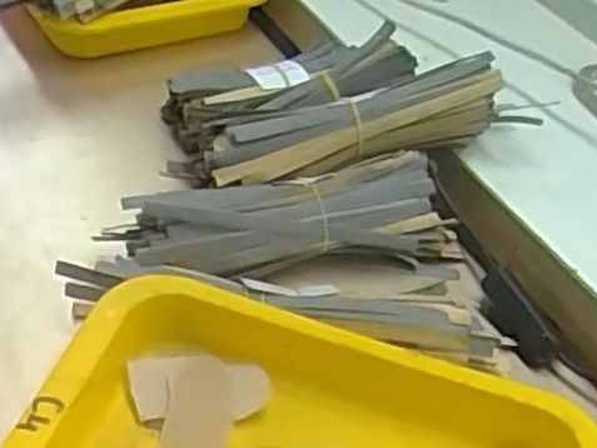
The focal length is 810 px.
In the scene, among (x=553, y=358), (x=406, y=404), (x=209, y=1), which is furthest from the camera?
(x=209, y=1)

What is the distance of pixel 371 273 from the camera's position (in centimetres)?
49.4

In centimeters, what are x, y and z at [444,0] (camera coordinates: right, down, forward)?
(12.3, -18.8, 68.5)

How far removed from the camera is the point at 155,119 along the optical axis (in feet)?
1.911

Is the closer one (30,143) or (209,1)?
(30,143)

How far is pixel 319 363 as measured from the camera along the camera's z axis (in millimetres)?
413

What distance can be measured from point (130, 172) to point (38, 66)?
155mm

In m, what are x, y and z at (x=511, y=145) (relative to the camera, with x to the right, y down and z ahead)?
(0.140, -0.052, 0.540)

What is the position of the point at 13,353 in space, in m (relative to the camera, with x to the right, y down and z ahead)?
(-0.149, 0.068, 0.421)

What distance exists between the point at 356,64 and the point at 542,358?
9.53 inches

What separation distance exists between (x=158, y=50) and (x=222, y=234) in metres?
0.259

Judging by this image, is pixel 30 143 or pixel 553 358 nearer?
pixel 553 358

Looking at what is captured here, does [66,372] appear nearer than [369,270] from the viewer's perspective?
Yes

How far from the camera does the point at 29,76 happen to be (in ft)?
1.976

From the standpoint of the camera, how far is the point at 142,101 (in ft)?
1.968

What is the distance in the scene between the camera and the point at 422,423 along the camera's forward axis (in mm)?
411

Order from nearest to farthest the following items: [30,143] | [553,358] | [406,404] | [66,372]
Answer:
[66,372] < [406,404] < [553,358] < [30,143]

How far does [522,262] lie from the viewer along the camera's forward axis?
0.505 m

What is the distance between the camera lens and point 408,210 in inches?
19.02

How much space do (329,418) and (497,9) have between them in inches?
16.90

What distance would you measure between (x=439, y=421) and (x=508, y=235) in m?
0.142

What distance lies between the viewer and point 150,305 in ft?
1.350

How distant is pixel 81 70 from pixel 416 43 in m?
0.257
